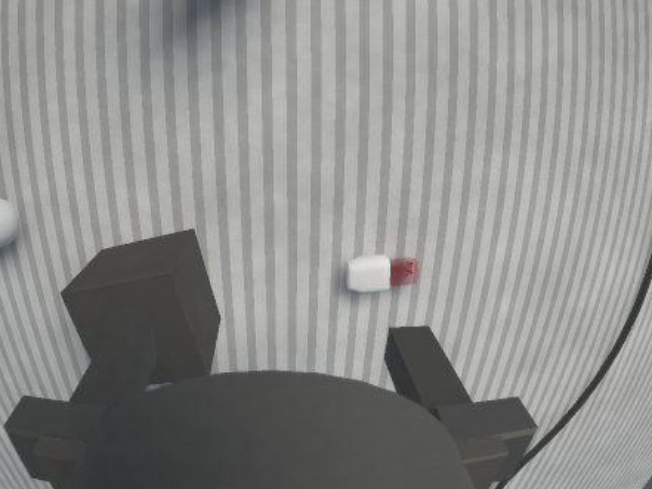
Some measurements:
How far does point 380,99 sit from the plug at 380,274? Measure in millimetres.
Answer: Roughly 81 millimeters in a straight line.
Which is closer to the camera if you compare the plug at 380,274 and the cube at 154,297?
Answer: Should be the cube.
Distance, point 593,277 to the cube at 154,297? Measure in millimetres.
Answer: Approximately 255 millimeters.
